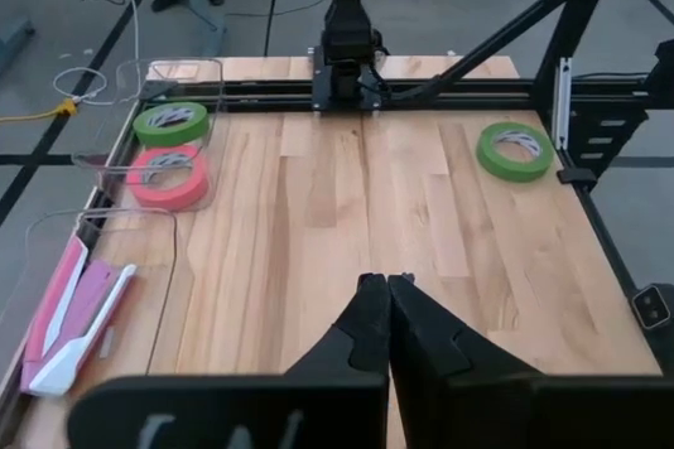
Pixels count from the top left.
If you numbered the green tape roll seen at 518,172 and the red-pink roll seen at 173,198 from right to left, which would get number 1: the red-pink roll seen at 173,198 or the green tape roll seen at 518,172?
The green tape roll.
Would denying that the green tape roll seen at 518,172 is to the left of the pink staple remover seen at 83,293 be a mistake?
No.
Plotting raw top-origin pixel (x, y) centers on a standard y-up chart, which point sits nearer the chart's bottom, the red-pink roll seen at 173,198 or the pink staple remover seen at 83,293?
The red-pink roll.
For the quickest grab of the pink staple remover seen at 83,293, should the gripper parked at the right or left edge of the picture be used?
Left.
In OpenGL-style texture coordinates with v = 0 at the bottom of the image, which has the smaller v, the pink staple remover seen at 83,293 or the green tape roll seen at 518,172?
The pink staple remover.
